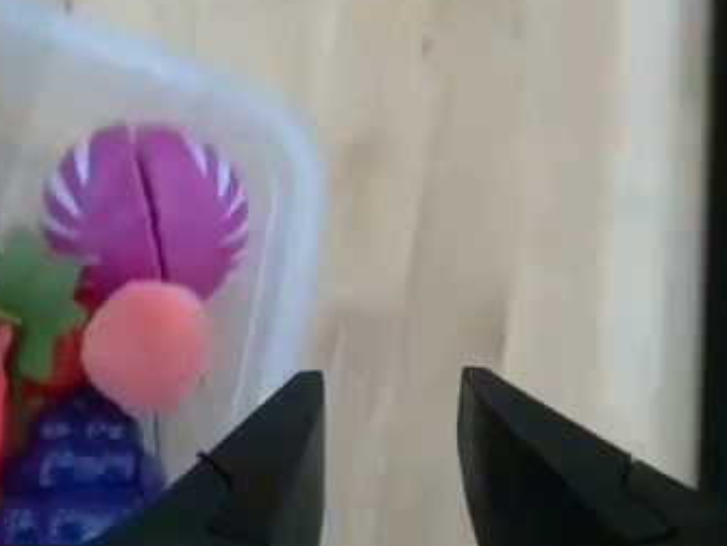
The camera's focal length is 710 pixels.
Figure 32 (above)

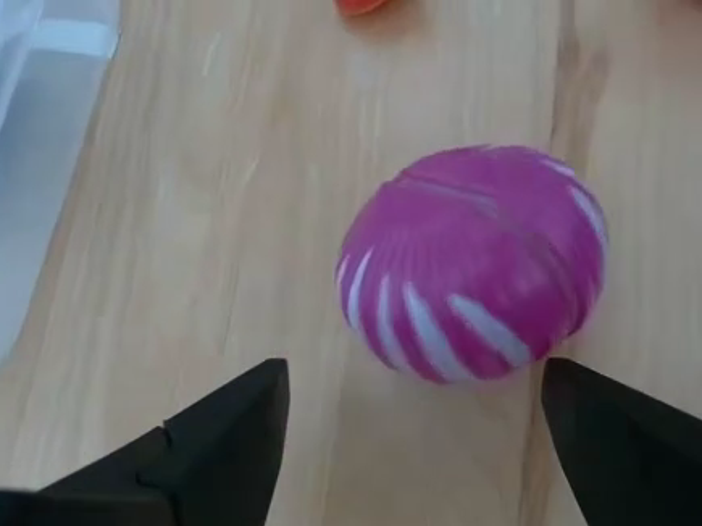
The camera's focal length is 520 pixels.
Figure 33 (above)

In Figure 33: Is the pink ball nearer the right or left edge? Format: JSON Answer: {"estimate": "right"}
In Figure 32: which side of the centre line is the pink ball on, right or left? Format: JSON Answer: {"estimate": "left"}
